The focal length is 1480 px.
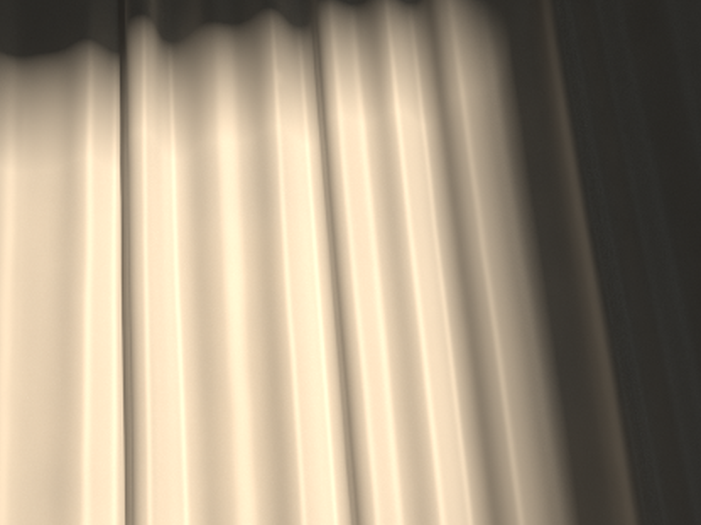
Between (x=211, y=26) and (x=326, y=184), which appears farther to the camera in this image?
(x=211, y=26)

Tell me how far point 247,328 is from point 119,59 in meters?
1.18

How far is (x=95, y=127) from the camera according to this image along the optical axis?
4.94 m

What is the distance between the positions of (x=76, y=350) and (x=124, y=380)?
18cm

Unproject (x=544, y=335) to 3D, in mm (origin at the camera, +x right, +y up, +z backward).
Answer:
(558, -214, -4425)

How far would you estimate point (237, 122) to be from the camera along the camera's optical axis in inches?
193

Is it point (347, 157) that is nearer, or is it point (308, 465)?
point (308, 465)

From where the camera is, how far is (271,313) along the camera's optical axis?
14.8 ft

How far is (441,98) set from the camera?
480cm

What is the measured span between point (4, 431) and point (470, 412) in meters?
1.42

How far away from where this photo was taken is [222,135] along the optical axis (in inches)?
191

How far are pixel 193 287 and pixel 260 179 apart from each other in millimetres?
413

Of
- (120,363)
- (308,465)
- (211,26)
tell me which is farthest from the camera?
(211,26)

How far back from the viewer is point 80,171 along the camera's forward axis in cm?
485

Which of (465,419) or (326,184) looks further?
(326,184)

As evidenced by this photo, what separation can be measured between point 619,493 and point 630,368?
1.27 feet

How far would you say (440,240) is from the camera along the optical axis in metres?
4.62

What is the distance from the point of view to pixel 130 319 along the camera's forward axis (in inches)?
179

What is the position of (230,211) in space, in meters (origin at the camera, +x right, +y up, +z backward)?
(-0.38, 0.16, -4.72)

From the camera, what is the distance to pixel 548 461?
4.24 m

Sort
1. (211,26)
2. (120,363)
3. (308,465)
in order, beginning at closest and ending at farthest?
(308,465)
(120,363)
(211,26)

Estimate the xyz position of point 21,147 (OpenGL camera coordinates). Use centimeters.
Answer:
(-111, 39, -496)

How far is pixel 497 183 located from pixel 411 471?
966 mm
